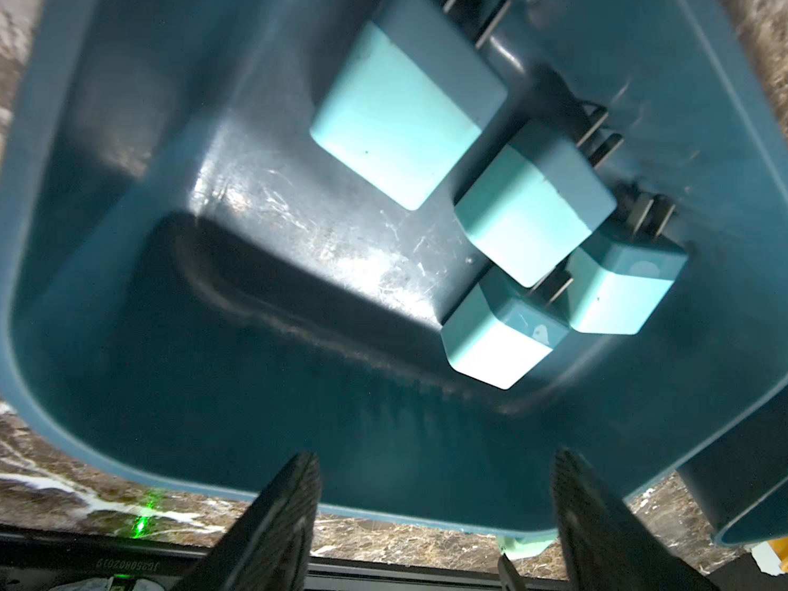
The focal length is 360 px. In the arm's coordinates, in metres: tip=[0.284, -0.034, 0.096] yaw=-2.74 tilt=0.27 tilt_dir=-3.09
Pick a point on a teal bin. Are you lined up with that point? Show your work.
Teal bin: pixel (95, 121)
Where the gripper would land: (388, 290)
Error right in the picture ≈ -0.054 m
Error up in the picture ≈ 0.080 m
Picture right, in the arm's axes = (cos(yaw), sin(yaw)) = (cos(-2.74), sin(-2.74)) = (-0.920, -0.391)
Picture up, in the arm's axes = (-sin(yaw), cos(yaw)) = (0.391, -0.920)
Move = error right * picture right + error up * picture up = -0.054 * (-0.920, -0.391) + 0.080 * (0.391, -0.920) = (0.081, -0.052) m
Target = tip + move = (0.284, -0.034) + (0.081, -0.052) = (0.365, -0.086) m
Distance to move = sqrt(0.081^2 + (-0.052)^2) = 0.096 m
Lined up (within 0.02 m)? 0.096 >= 0.02, so no
